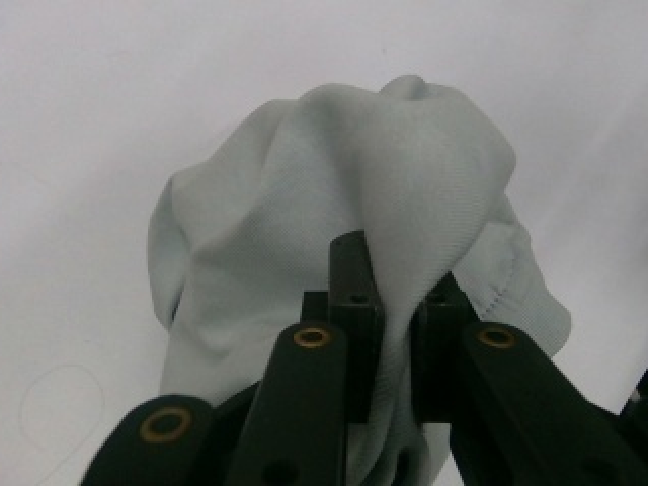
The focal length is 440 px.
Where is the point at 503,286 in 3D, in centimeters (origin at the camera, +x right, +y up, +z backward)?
(4.2, -1.0, -10.2)

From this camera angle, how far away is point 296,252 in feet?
0.416

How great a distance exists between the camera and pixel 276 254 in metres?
0.129

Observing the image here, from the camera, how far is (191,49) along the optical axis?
0.298 metres

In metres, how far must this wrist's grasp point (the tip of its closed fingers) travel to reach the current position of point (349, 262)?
0.019

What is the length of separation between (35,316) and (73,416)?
61mm

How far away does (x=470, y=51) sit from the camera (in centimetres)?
31.6

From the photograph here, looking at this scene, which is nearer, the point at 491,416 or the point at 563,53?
the point at 491,416

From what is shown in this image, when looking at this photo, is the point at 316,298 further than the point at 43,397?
No

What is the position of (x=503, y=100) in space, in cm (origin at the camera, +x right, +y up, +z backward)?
(12.8, 10.2, -31.0)

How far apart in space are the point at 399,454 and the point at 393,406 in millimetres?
13

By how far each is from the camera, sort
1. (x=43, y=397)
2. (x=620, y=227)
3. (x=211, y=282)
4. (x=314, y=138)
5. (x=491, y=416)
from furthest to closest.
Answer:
(x=620, y=227)
(x=43, y=397)
(x=211, y=282)
(x=314, y=138)
(x=491, y=416)

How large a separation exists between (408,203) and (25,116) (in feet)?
0.946

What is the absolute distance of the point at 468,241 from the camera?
3.67 inches

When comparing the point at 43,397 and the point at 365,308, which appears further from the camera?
the point at 43,397

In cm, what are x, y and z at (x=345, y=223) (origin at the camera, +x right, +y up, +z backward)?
(0.6, 0.5, -12.2)

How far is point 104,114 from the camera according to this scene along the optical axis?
284 mm

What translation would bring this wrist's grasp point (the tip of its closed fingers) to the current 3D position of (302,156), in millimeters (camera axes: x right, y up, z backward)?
(-18, 31, -7)

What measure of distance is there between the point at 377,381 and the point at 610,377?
266 mm

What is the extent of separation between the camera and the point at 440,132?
0.092 metres

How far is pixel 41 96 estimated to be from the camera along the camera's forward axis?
0.927ft

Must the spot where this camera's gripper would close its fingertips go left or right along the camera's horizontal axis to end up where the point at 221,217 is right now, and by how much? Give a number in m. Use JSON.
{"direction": "left", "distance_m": 0.048}

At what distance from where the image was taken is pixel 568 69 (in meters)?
0.319

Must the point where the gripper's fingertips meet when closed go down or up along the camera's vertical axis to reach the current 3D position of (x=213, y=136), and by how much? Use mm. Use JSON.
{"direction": "up", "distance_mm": 77}

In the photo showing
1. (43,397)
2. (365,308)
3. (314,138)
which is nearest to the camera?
(365,308)

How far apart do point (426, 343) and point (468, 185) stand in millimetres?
34

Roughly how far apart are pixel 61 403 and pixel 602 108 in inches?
15.92
